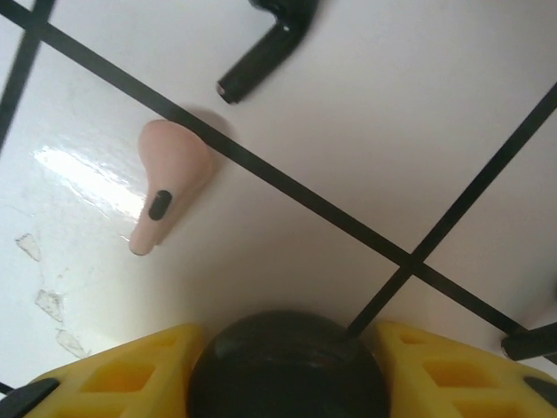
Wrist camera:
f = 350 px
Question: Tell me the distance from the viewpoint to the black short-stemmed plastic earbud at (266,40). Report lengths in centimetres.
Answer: About 6.9 centimetres.

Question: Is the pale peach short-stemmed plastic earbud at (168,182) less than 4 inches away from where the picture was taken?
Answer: Yes

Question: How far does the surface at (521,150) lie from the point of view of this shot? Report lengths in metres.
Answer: That's 0.077 metres.

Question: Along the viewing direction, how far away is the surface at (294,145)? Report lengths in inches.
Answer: 3.1 inches or so.

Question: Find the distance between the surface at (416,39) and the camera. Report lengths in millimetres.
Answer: The camera is 71 millimetres from the surface at (416,39).

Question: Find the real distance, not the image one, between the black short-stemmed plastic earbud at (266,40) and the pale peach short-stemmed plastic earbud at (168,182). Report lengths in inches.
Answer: Somewhere around 1.3 inches.

